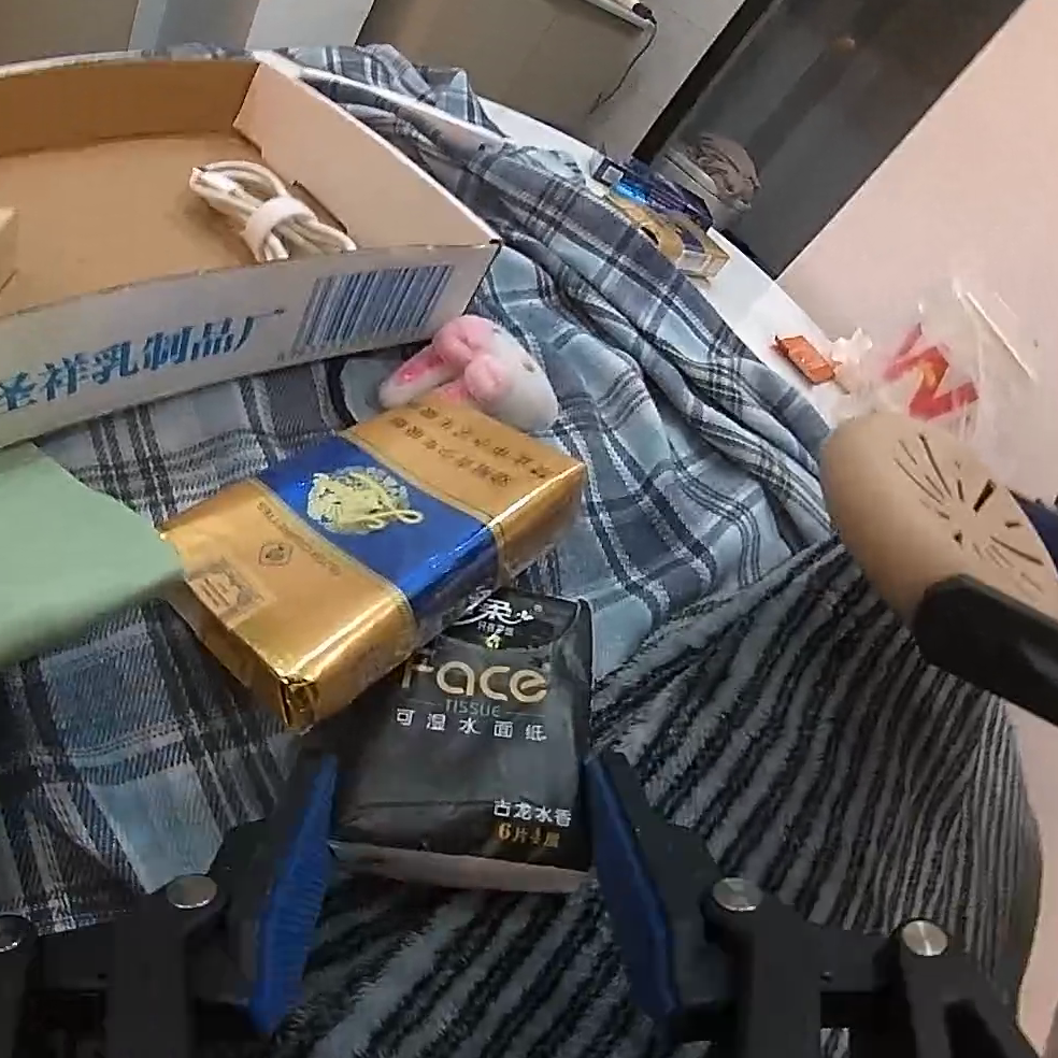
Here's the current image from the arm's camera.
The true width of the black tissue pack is 49 mm.
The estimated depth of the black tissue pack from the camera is 115 mm.
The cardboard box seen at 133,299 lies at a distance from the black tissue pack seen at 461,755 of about 115 mm.
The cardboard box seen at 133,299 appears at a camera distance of 118 mm.
